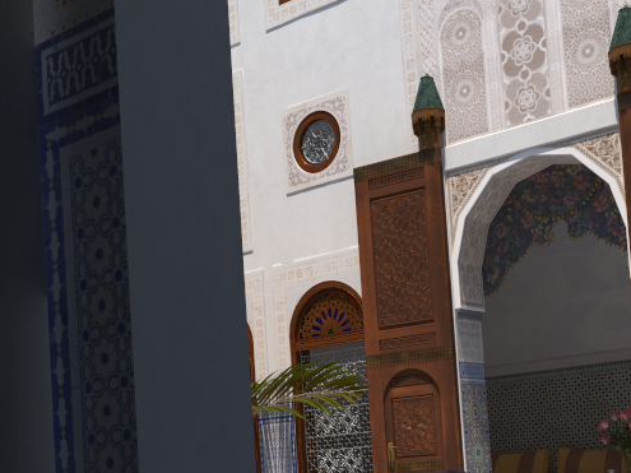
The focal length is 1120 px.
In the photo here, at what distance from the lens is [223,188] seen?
1.10m

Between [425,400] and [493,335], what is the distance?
8.60 feet

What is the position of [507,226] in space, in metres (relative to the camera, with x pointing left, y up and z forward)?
(-1.11, 0.05, 6.58)

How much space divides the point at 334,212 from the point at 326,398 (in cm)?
160

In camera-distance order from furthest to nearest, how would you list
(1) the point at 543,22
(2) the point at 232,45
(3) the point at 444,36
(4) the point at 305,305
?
(2) the point at 232,45, (4) the point at 305,305, (3) the point at 444,36, (1) the point at 543,22

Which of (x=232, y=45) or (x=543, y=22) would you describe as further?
(x=232, y=45)

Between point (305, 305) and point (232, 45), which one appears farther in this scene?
point (232, 45)

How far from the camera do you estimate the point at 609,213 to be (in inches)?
243

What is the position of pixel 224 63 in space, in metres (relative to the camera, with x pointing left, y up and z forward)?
(0.09, 0.17, 1.13)

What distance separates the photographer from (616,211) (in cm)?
616

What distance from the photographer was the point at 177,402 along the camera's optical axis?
0.99 meters

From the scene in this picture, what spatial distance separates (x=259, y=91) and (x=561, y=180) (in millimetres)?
2220

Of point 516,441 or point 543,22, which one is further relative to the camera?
point 516,441

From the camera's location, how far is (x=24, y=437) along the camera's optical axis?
1224mm

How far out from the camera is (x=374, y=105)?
696 centimetres

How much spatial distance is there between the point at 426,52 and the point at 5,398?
5.76 meters

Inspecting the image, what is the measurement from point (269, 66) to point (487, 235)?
1.94 meters

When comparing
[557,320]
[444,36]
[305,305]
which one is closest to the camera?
[444,36]

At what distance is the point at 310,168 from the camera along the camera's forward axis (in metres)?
7.23

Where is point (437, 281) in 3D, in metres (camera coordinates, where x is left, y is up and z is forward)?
(-0.70, -0.26, 6.41)

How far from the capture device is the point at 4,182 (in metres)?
1.28

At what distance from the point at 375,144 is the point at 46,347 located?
18.8 feet

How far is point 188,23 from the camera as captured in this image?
1.10m
